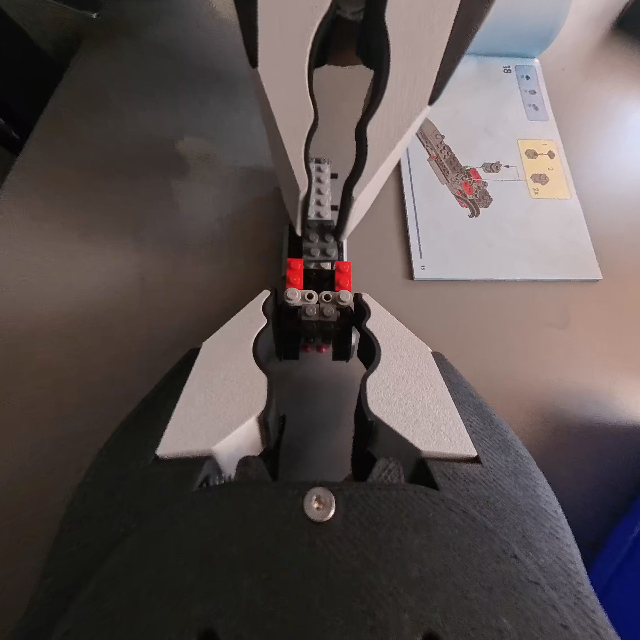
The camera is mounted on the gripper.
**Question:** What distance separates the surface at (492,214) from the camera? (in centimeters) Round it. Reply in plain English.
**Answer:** The z-distance from the camera to the surface at (492,214) is 18 cm.

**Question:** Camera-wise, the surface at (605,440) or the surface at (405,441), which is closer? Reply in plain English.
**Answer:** Checking the surface at (605,440) against the surface at (405,441), the one with less depth is the surface at (405,441).

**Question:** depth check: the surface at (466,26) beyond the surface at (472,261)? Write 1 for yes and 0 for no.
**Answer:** 0

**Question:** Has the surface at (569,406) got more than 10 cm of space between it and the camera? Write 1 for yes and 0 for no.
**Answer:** 1

